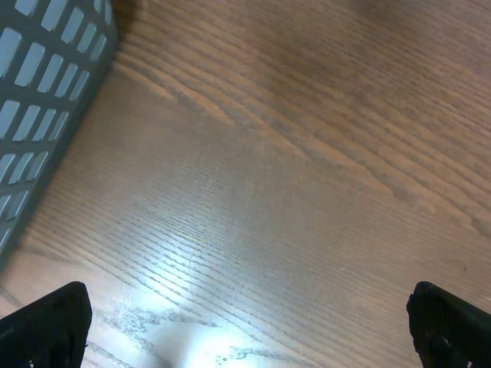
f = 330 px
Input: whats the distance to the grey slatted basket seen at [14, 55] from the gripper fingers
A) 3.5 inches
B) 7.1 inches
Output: B)
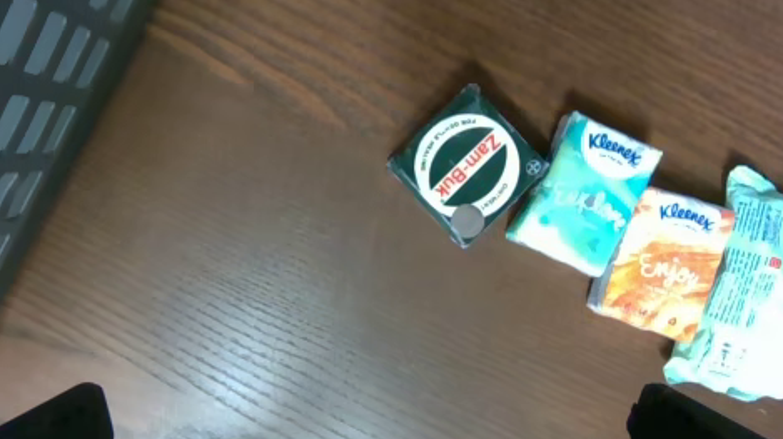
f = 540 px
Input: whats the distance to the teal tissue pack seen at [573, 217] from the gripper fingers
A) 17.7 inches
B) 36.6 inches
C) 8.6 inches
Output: C)
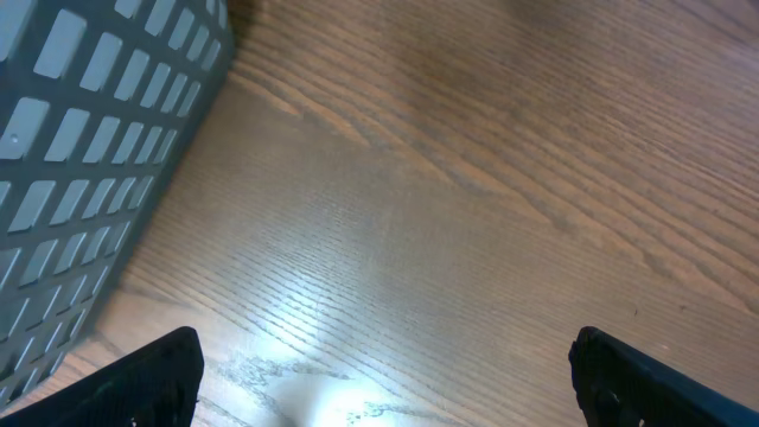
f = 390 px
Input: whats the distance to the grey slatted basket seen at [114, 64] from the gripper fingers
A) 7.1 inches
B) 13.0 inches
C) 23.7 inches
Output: A)
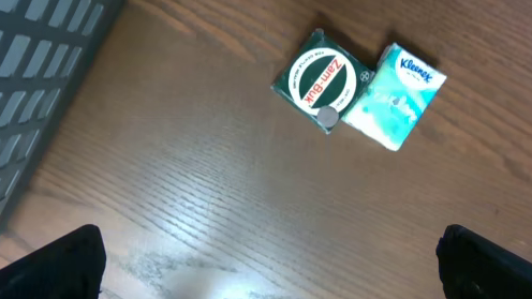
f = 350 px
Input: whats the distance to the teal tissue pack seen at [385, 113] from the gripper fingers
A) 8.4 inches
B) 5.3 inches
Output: A)
